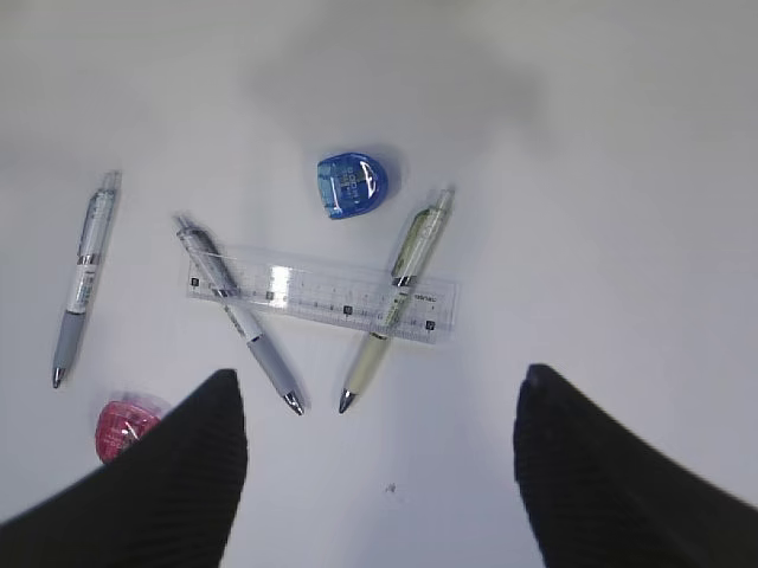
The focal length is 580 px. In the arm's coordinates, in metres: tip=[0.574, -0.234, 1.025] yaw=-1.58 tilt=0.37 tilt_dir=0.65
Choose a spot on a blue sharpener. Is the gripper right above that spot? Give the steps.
Blue sharpener: at (353, 184)
Going straight down, the gripper lands at: (457, 251)
Offset right in the image ≈ -0.060 m
Offset up in the image ≈ 0.039 m
Image right, in the arm's axes = (cos(yaw), sin(yaw)) = (cos(-1.58), sin(-1.58)) = (-0.009, -1.000)
Image up, in the arm's axes = (-sin(yaw), cos(yaw)) = (1.000, -0.009)
Move = offset right · image right + offset up · image up = -0.060 · (-0.009, -1.000) + 0.039 · (1.000, -0.009) = (0.040, 0.060) m
Goal = tip + move = (0.574, -0.234) + (0.040, 0.060) = (0.614, -0.174) m
Distance to move = √(0.040² + 0.060²) = 0.072 m
Lined up (within 0.02 m)? 0.072 ≥ 0.02, so no
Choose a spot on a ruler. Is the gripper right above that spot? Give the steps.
Ruler: at (288, 284)
Going straight down, the gripper lands at: (457, 251)
Offset right in the image ≈ -0.106 m
Offset up in the image ≈ -0.023 m
Image right, in the arm's axes = (cos(yaw), sin(yaw)) = (cos(-1.58), sin(-1.58)) = (-0.009, -1.000)
Image up, in the arm's axes = (-sin(yaw), cos(yaw)) = (1.000, -0.009)
Move = offset right · image right + offset up · image up = -0.106 · (-0.009, -1.000) + (-0.023) · (1.000, -0.009) = (-0.022, 0.106) m
Goal = tip + move = (0.574, -0.234) + (-0.022, 0.106) = (0.552, -0.128) m
Distance to move = √((-0.022)² + 0.106²) = 0.108 m
Lined up (within 0.02 m)? 0.108 ≥ 0.02, so no
